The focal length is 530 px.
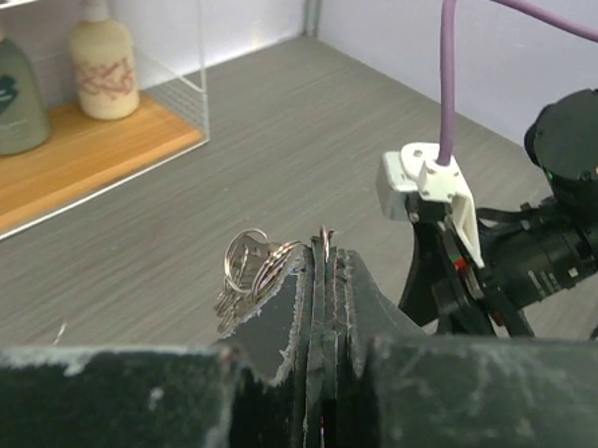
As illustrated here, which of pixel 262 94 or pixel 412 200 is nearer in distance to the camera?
pixel 412 200

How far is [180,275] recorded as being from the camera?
0.566 m

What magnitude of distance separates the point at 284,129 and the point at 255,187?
0.141 metres

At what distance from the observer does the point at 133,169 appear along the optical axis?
0.671 metres

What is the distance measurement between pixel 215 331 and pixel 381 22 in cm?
65.8

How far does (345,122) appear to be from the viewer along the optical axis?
0.805 metres

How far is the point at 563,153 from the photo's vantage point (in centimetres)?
24.9

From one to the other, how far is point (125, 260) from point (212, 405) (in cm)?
56.9

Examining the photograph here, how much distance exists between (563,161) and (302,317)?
0.205 m

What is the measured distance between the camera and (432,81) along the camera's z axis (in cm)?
89.7

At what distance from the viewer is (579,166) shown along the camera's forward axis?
0.243m

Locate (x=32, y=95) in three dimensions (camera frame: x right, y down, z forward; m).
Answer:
(-0.316, -0.153, 0.642)

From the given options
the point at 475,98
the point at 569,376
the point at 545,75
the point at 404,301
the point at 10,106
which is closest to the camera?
the point at 569,376

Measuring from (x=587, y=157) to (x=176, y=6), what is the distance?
0.729 m

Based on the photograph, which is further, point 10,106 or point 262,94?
point 262,94

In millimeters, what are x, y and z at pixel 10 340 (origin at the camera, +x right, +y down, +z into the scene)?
(-260, 104, 498)

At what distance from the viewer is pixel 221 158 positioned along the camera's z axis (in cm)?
71.3

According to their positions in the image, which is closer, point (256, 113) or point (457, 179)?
point (457, 179)

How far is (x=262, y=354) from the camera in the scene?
0.255 feet

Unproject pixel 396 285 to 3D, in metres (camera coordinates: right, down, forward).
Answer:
(0.108, 0.067, 0.579)

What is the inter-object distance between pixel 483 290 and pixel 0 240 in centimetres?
50.9

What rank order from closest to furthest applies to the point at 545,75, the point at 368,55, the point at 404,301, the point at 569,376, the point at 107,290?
the point at 569,376 < the point at 404,301 < the point at 107,290 < the point at 545,75 < the point at 368,55

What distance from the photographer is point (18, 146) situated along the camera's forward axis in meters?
0.658
